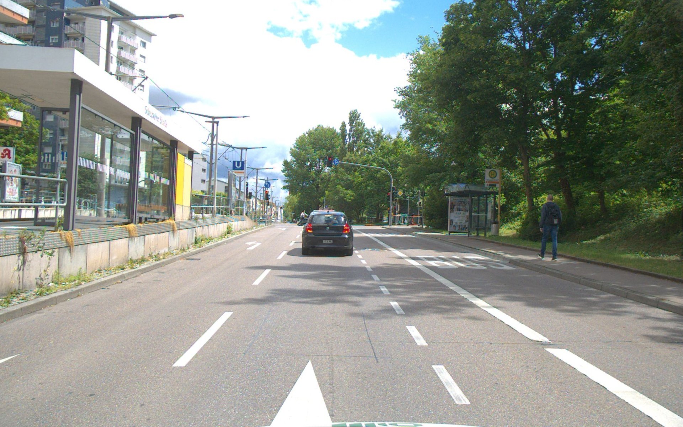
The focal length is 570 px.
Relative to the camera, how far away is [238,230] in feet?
103

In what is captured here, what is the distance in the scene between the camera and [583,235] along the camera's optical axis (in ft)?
90.0

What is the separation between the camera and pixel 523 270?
15.2m

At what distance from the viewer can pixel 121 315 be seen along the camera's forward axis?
8052 mm

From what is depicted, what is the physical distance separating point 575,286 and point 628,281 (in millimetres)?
1060

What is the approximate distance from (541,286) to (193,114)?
152ft

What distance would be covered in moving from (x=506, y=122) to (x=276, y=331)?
2332 centimetres

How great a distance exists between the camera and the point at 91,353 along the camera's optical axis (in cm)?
605

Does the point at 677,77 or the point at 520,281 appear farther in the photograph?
the point at 677,77

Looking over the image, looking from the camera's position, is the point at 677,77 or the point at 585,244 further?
the point at 585,244

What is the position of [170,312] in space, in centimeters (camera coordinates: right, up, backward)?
(-254, -141, -827)

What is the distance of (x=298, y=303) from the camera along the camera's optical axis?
30.6ft

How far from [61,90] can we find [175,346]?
7456 millimetres

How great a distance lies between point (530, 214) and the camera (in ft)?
91.7

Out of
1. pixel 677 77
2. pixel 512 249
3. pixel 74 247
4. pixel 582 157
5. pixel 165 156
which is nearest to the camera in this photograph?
pixel 74 247

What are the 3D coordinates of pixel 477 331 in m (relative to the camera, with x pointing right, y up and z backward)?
(1.65, -1.47, -7.28)

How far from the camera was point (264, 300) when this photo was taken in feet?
31.6

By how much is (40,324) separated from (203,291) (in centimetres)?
335

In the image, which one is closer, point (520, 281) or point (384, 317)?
point (384, 317)

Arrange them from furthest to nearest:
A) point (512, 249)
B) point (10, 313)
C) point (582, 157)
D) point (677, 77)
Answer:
point (582, 157) > point (512, 249) > point (677, 77) > point (10, 313)

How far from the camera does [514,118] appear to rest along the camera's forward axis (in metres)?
27.8

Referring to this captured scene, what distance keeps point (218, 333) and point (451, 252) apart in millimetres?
15227

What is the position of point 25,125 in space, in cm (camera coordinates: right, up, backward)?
(-3159, 792, -5647)
